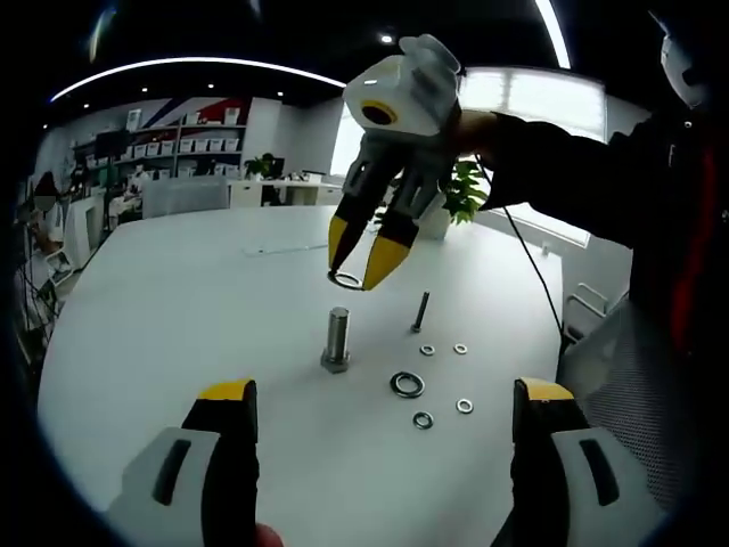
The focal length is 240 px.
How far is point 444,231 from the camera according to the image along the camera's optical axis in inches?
36.25

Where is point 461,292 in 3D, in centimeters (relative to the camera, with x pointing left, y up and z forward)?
(-18.0, -2.9, 49.5)

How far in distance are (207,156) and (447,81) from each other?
5.17 meters

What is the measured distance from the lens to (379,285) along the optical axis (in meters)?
0.45

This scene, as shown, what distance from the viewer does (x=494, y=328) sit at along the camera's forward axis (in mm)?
372

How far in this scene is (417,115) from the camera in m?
0.13

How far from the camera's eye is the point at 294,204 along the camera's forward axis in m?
3.29

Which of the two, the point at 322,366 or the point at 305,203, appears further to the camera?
the point at 305,203

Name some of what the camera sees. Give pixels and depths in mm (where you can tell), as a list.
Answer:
- large bolt (337,340): 224 mm
- held washer (344,277)

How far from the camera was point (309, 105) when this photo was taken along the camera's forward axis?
4.25 metres

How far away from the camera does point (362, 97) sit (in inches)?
5.00

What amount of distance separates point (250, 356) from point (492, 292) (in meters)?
0.51

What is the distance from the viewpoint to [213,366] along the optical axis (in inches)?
7.68

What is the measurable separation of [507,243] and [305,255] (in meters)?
1.22

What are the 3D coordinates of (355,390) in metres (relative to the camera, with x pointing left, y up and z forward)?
(0.022, -0.110, 0.219)

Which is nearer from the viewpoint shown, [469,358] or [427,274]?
[469,358]

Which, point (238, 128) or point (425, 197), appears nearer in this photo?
point (425, 197)
